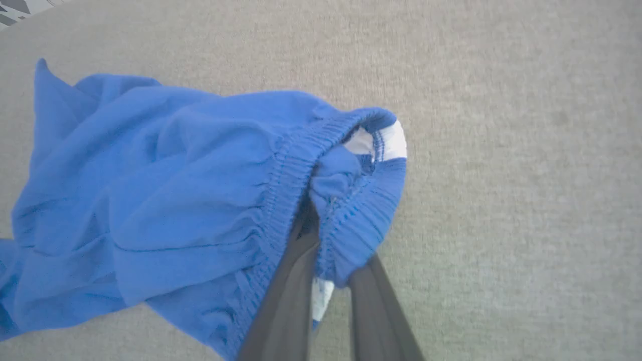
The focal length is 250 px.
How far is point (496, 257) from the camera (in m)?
0.119
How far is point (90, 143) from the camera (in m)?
0.151
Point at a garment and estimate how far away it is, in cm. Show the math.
Location: (174, 142)
Edges: (186, 332), (216, 95)
Span in pixels = √((216 - 186)² + (332 - 95)²) = 239 px
Real span ≈ 13.3 cm
Distance from the camera = focal length · real span / span in pixels = 250 · 13.3 / 239 = 13.9 cm
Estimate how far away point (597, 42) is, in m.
0.136
